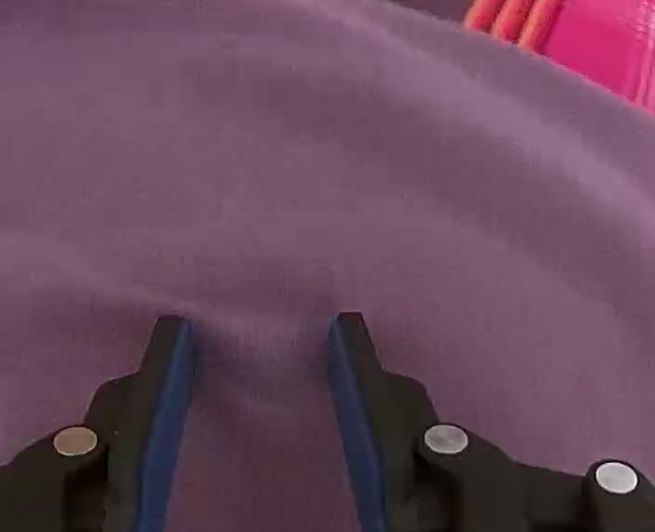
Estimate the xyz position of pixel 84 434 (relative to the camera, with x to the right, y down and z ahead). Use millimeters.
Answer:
(-35, 26, 78)

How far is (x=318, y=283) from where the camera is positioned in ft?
0.43

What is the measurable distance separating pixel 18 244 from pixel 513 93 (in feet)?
0.48

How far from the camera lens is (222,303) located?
129 millimetres

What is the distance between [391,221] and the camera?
0.14m

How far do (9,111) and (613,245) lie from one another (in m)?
0.18

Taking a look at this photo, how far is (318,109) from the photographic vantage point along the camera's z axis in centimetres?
15.1

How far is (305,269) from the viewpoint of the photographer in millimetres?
133

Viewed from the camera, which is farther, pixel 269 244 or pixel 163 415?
pixel 269 244

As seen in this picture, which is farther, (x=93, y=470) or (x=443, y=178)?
(x=443, y=178)

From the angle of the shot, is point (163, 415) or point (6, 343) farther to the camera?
point (6, 343)

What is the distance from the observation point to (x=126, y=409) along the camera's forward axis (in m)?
0.09

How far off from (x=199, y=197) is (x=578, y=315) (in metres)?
0.10

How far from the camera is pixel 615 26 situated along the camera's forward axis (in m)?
0.19

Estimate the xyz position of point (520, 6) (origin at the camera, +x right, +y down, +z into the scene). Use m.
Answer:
(0.075, -0.093, 0.190)

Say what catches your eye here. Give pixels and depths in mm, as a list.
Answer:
- purple garment (268, 132): 149 mm

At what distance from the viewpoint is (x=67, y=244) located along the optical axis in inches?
5.34

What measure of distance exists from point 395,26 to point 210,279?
0.325 feet
